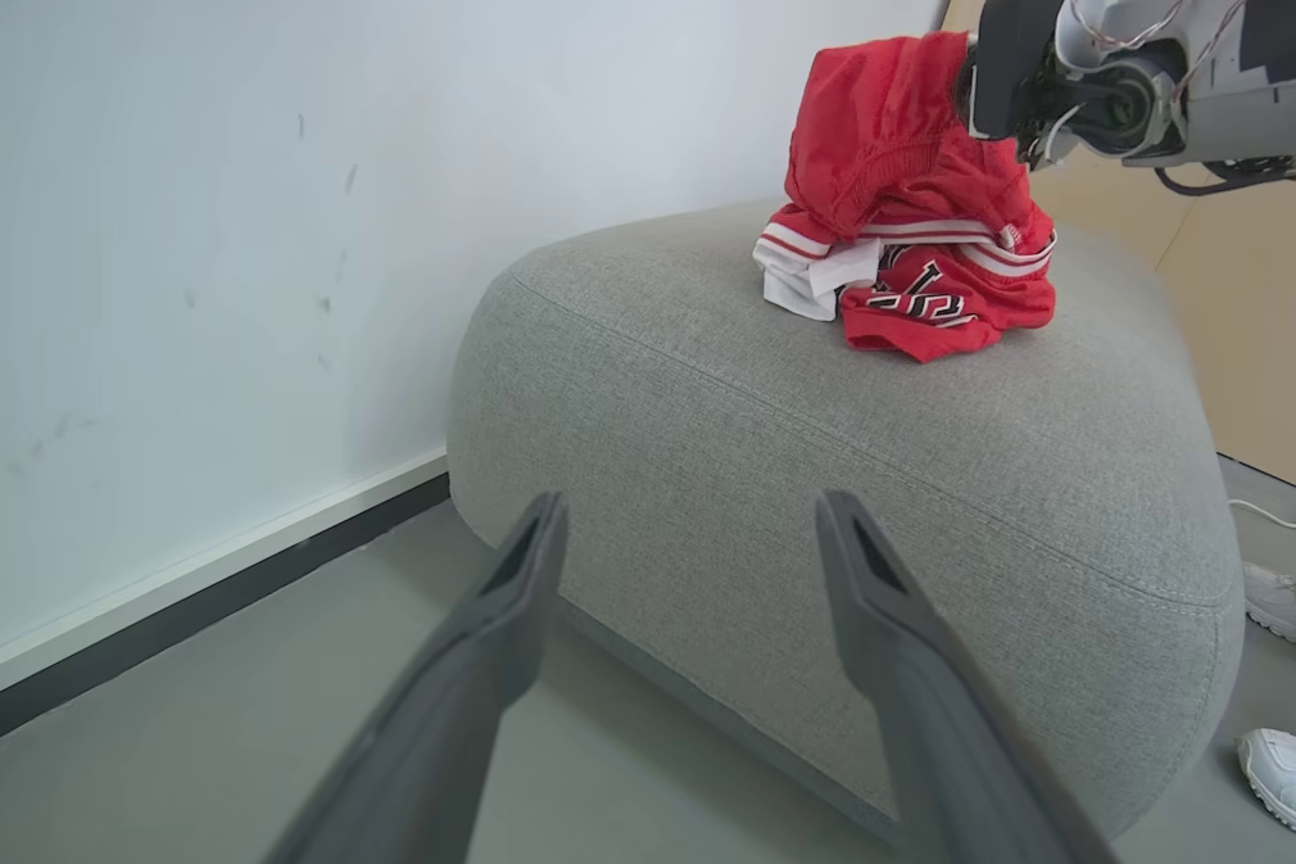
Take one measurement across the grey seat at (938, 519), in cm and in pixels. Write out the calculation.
Real size ≈ 52.7 cm
Endpoints: (463, 519), (1233, 519)
Apparent size = 1233 − 463 = 770 px
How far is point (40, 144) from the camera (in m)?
0.296
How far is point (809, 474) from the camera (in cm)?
35.8
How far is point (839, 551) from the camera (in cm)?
10.9
